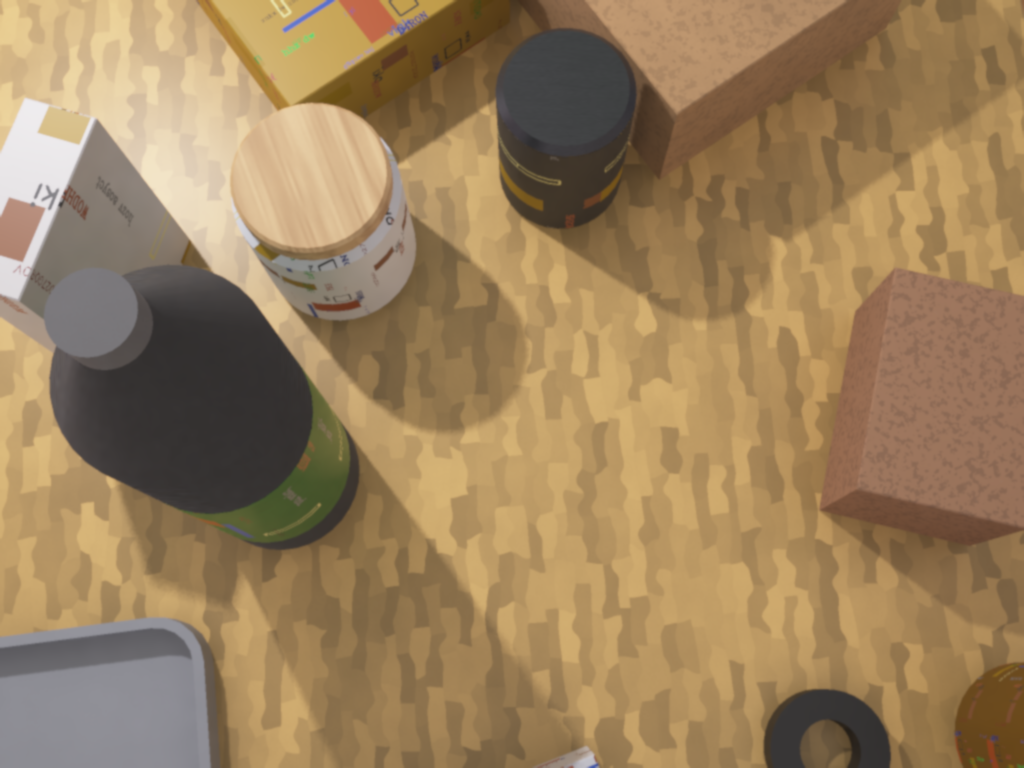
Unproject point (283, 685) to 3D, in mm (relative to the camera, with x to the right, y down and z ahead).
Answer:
(-126, 166, 651)

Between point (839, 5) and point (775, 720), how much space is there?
1.279 feet

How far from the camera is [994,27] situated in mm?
743

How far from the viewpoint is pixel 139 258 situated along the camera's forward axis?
647mm

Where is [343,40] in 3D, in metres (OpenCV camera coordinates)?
(-0.097, -0.197, 0.677)

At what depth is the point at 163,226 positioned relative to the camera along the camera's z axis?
2.184 feet

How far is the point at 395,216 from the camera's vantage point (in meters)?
0.62

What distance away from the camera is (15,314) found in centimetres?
57.2

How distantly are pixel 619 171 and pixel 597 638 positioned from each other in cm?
26.4

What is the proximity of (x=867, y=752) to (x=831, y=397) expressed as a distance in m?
0.20

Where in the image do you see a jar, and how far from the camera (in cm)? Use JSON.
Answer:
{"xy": [324, 210], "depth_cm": 59.8}

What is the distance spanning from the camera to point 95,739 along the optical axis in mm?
643

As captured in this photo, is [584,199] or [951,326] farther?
[584,199]

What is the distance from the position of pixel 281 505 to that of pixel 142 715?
7.19 inches

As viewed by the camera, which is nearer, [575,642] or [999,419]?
[999,419]

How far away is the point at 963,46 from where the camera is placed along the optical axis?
0.74 m

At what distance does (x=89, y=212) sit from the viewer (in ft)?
1.89

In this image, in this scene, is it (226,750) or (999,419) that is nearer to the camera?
(999,419)
